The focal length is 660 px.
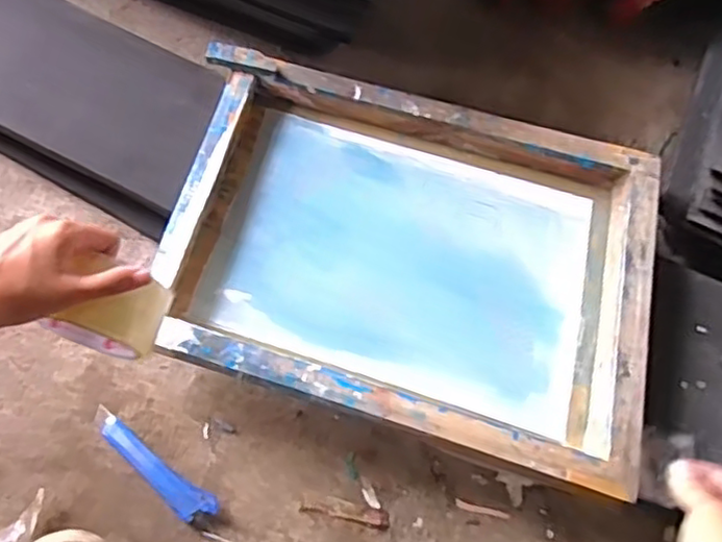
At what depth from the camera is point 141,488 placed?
0.61 m

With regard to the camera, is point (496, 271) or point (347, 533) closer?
point (347, 533)

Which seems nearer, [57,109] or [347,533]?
[347,533]

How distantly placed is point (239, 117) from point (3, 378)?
36.3 centimetres

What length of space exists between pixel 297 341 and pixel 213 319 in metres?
0.08

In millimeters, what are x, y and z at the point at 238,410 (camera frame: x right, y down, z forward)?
(-125, 139, 663)

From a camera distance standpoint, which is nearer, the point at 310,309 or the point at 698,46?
the point at 310,309

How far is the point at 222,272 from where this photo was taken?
65.5 centimetres

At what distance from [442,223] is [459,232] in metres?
0.02

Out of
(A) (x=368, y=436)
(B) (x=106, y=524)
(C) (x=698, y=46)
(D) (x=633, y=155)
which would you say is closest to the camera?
(B) (x=106, y=524)

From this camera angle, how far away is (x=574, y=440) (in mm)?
662

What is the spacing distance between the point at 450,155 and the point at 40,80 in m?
0.48

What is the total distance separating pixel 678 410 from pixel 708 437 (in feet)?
0.10

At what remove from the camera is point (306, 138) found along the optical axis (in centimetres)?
73.2

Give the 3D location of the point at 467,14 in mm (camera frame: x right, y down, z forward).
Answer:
(140, -354, 943)

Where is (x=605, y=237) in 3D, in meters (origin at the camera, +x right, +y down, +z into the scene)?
(0.241, -0.037, 0.744)

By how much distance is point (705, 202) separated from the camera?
75.8cm

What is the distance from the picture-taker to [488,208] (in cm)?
74.1

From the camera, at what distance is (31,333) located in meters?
0.64

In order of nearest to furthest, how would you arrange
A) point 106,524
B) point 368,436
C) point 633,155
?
point 106,524 → point 368,436 → point 633,155

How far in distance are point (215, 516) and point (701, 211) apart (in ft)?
1.89

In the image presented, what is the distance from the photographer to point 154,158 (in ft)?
2.32

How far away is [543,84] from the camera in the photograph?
2.925 ft
